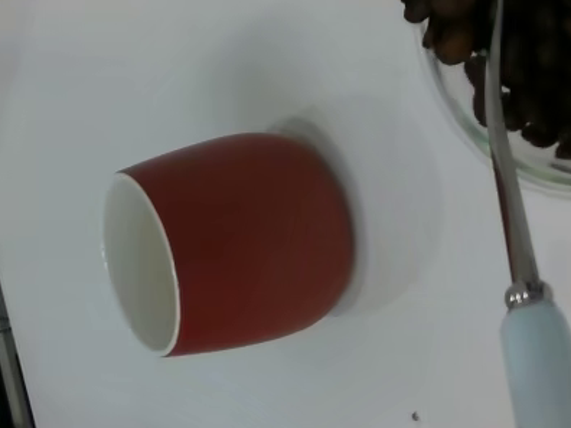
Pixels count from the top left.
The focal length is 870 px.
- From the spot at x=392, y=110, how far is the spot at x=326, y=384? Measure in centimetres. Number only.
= 14.6
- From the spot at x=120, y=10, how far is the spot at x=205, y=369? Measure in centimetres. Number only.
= 22.3
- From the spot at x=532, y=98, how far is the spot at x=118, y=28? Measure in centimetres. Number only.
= 39.4
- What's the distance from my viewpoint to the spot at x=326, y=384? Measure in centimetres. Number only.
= 42.1
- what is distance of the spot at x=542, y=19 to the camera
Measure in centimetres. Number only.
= 17.8
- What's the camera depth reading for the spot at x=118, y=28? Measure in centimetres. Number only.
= 53.3
